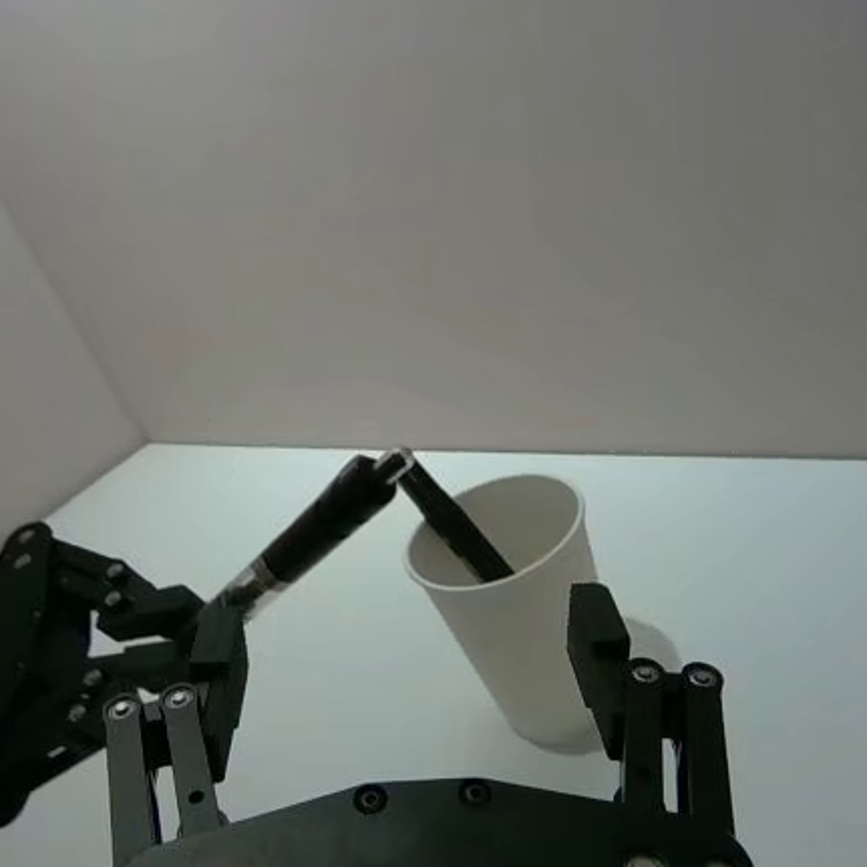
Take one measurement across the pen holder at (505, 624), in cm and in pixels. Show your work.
True size ≈ 13.2 cm
Edge pixels: (486, 483), (530, 741)
Apparent size = sqrt((530 - 486)^2 + (741 - 483)^2) = 262 px
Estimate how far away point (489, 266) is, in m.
0.586
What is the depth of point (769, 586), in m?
0.430
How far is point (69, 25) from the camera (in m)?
0.704
